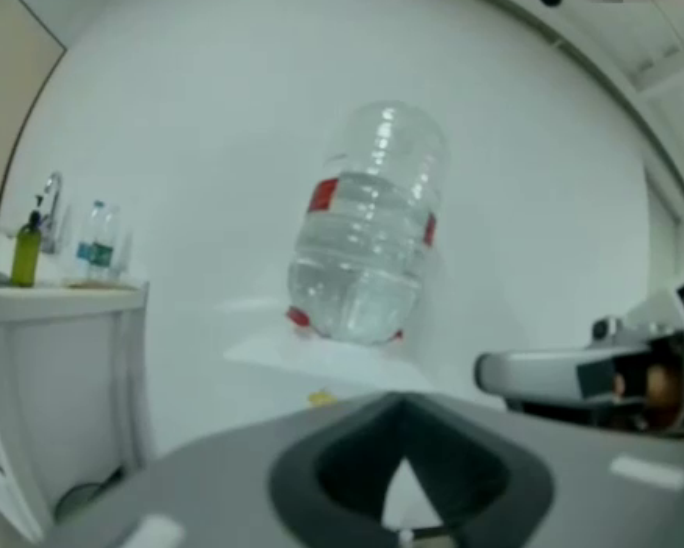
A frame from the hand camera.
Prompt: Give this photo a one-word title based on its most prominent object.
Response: Jug

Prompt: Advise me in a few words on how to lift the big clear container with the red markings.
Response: Use a firm two-handed grip

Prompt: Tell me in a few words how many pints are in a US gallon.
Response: Eight pints

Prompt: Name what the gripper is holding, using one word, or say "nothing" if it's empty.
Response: nothing

Prompt: Farther one, the surface at <281, 214> or the surface at <375, 228>?
Response: The surface at <281, 214>

